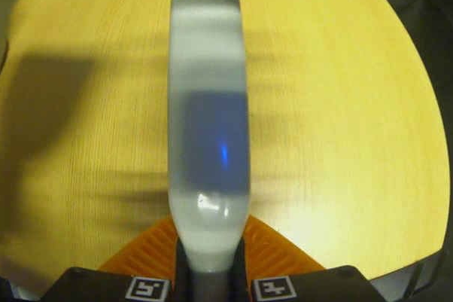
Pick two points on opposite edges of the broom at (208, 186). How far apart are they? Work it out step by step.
Physical span: about 3.5 cm
Endpoints: (168, 186), (250, 186)
Apparent span = 250 - 168 = 82 px
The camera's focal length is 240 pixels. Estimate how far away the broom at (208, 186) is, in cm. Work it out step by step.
Distance from the camera = focal length * physical span / apparent span = 240 * 3.5 / 82 = 10.2 cm
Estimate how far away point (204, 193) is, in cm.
9.6
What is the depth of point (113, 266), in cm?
8.2
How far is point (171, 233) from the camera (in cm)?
11.5
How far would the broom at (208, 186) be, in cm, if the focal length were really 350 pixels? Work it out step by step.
Distance from the camera = focal length * physical span / apparent span = 350 * 3.5 / 82 = 14.9 cm
